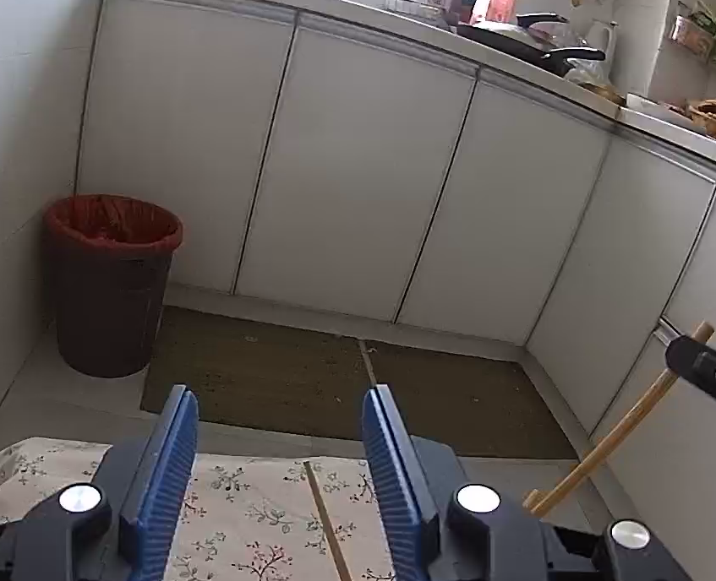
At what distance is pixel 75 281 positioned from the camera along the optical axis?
0.820 metres

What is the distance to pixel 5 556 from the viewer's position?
5.8cm

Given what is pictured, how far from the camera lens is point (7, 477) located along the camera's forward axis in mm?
398

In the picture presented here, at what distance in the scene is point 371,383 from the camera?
3.953 ft

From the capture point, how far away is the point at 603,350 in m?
1.114

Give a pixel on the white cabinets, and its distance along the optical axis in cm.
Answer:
(354,176), 111.3 cm

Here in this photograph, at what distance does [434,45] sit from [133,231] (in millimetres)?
739

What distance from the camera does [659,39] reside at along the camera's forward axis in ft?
4.286

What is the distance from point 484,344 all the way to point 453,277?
25.4cm

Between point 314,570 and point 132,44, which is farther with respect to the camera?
point 132,44

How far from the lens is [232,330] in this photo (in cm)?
121.6

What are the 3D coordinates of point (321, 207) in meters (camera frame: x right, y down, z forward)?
(-0.078, -0.183, 1.135)

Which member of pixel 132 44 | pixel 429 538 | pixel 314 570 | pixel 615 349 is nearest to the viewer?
pixel 429 538

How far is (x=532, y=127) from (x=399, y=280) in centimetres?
48.8

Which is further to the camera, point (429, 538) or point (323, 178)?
point (323, 178)

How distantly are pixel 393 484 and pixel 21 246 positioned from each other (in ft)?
2.974

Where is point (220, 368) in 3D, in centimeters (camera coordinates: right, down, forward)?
(-29.1, 16.8, 107.7)

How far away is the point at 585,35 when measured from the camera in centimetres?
151.0

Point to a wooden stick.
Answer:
[614,439]
